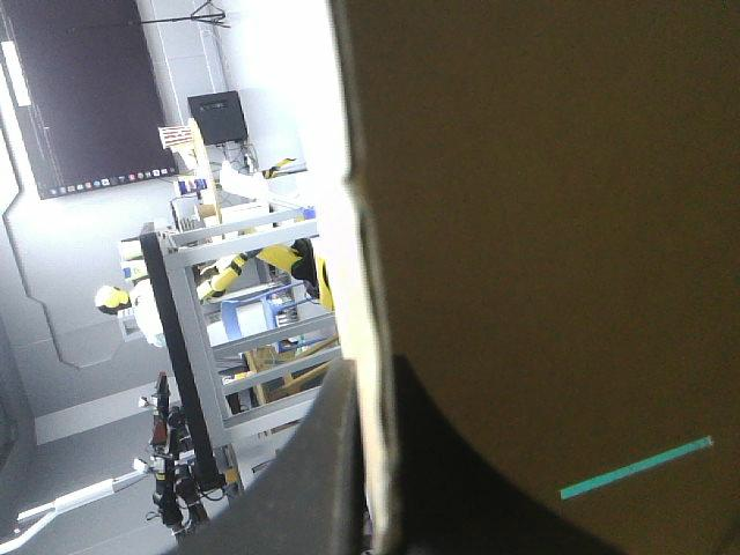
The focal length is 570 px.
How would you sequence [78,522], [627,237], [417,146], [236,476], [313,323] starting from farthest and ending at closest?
1. [78,522]
2. [313,323]
3. [236,476]
4. [627,237]
5. [417,146]

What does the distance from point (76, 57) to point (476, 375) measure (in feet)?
17.592

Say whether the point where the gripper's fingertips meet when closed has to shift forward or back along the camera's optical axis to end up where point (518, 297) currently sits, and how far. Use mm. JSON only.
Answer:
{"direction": "forward", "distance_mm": 29}

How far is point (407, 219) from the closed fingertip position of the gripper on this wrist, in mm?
42

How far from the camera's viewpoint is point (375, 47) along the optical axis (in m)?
0.120

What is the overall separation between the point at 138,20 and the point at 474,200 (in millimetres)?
5438

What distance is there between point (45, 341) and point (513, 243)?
18.250 ft

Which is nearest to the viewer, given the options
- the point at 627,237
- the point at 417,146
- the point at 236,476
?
the point at 417,146

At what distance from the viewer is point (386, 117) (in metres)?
0.125

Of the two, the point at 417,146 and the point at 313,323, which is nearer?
the point at 417,146

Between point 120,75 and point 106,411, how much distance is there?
9.526 ft

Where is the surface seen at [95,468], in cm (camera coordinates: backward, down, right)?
(-447.5, 170.7, -208.6)

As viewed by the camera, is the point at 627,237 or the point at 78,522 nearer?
the point at 627,237

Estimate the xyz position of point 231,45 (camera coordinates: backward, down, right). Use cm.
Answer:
(-509.5, -180.5, -117.7)

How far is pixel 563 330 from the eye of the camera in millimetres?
156

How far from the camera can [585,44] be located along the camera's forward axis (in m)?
0.136

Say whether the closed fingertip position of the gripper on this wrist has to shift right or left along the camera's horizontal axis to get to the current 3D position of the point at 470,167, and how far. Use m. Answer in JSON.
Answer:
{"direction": "right", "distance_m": 0.023}

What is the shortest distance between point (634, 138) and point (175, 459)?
2284mm

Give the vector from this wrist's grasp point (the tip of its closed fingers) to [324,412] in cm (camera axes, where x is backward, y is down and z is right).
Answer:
(2.8, -0.5, -0.8)

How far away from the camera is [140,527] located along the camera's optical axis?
361.3 cm

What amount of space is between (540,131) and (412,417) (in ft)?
0.266

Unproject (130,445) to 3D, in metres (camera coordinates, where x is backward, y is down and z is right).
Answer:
(-4.658, 1.592, -1.894)

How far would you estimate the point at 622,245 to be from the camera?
15.5 cm

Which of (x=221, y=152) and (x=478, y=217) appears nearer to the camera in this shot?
(x=478, y=217)

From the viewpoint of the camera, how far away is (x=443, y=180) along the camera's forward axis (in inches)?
5.25

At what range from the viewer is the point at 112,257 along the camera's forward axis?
5.053m

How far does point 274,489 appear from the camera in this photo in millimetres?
71
